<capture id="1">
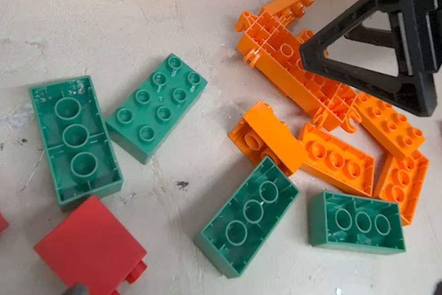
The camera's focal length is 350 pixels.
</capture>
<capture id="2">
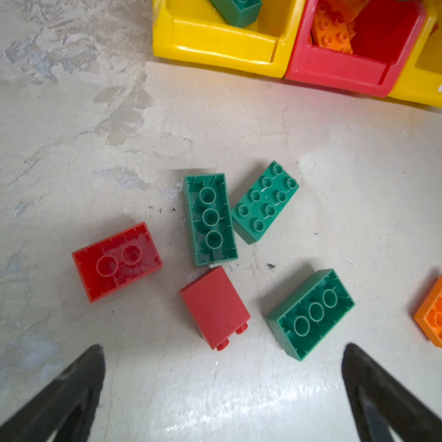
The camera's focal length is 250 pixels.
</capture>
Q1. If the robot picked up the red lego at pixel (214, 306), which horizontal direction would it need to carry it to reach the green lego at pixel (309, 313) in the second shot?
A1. right

